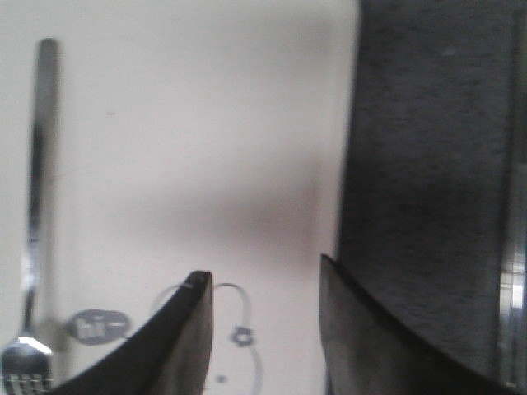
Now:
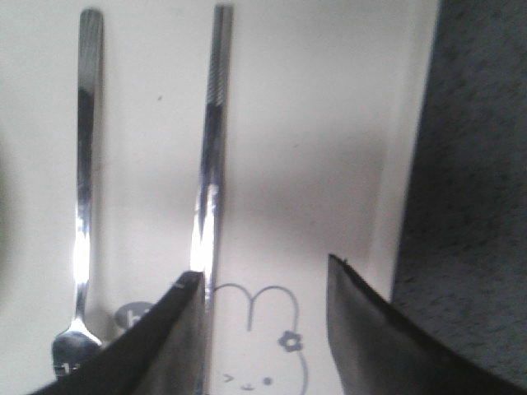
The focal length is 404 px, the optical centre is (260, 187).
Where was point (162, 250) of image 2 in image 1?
[112, 258]
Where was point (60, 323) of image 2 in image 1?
[8, 335]
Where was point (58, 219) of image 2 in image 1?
[11, 231]
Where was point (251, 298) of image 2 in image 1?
hidden
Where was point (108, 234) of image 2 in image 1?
[59, 244]
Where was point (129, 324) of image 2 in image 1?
[80, 332]
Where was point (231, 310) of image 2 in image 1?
hidden
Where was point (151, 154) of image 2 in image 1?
[102, 166]
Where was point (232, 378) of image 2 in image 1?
hidden
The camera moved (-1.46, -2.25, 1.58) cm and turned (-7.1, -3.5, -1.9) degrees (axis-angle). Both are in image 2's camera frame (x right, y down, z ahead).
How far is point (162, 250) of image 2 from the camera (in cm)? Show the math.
In image 1: (112, 258)
Lens distortion: small
Corrected for the turn = (112, 258) rotated by (7.1, 3.5, 1.9) degrees = (140, 202)
Disparity in y = 202 - 250 = -48 px
Pixels from centre = 202 - 187 = 15 px
Depth = (focal length * move down - pixels from centre * move ahead) / disparity = (404 * (-2.25) - 15 * 1.58) / (-48) = (-909 - 23.7) / (-48) = -932.7 / (-48) = 19.4 cm
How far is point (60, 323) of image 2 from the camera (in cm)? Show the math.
In image 1: (8, 335)
Lens distortion: small
Corrected for the turn = (8, 335) rotated by (7.1, 3.5, 1.9) degrees = (45, 269)
Disparity in y = 269 - 323 = -54 px
Pixels from centre = 269 - 187 = 82 px
Depth = (focal length * move down - pixels from centre * move ahead) / disparity = (404 * (-2.25) - 82 * 1.58) / (-54) = (-909 - 129.56) / (-54) = -1038.56 / (-54) = 19.2 cm
